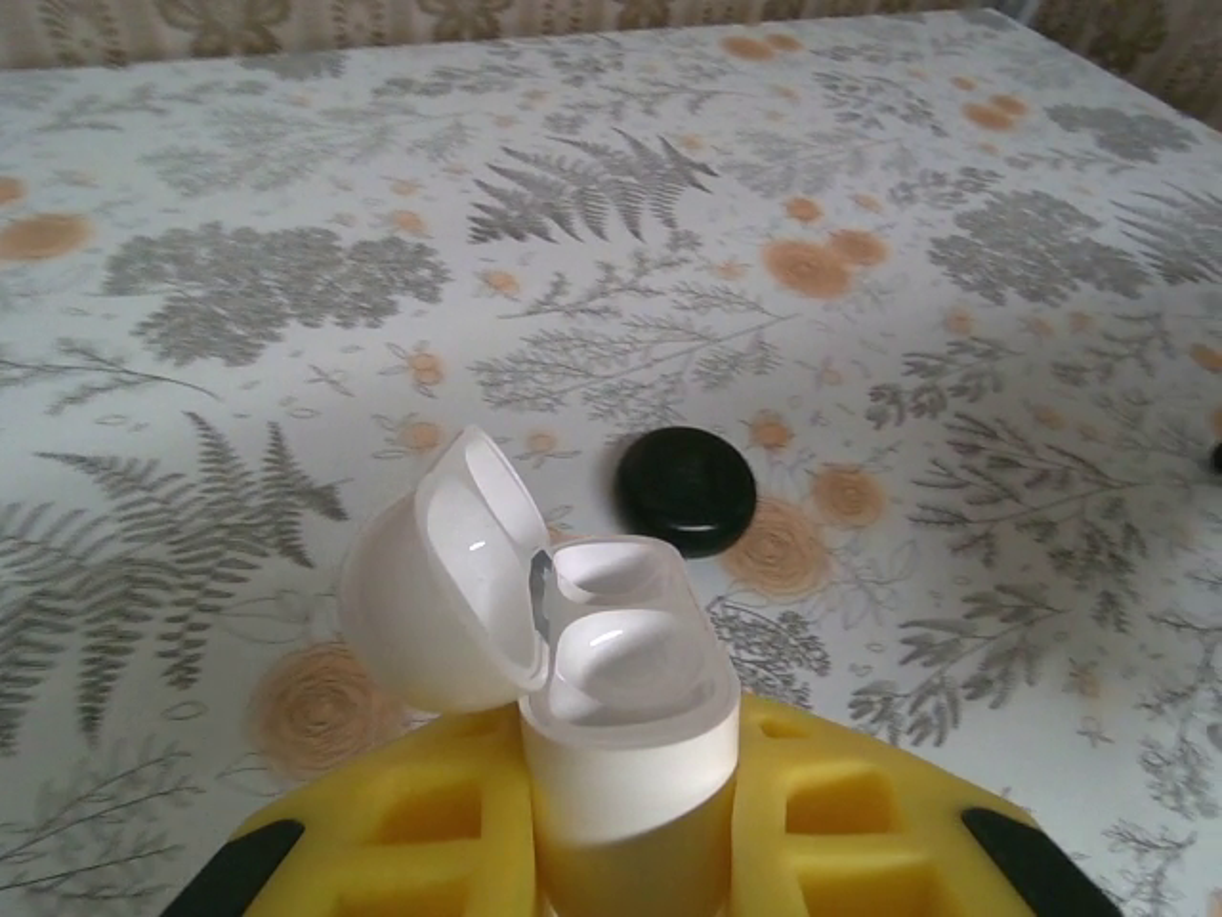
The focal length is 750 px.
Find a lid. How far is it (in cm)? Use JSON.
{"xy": [443, 574], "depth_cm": 6.6}
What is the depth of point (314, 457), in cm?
25.0
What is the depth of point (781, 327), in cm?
33.7
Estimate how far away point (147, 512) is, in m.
0.23
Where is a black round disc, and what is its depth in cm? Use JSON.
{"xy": [684, 486], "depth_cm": 24.3}
